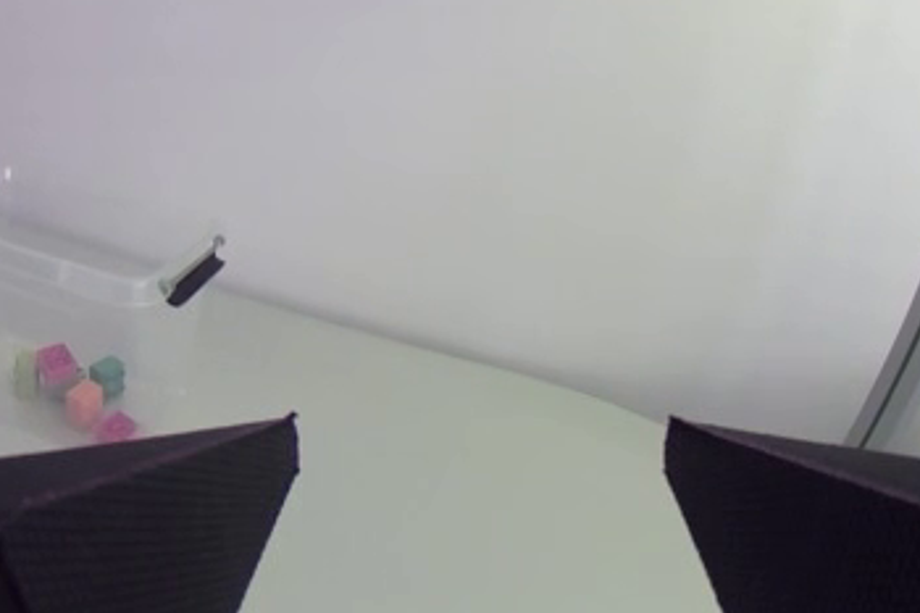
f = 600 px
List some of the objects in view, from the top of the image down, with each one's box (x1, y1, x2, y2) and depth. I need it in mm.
- pink cube: [34, 342, 79, 395], 370 mm
- teal cube: [89, 355, 126, 400], 380 mm
- pink cube: [66, 379, 103, 429], 390 mm

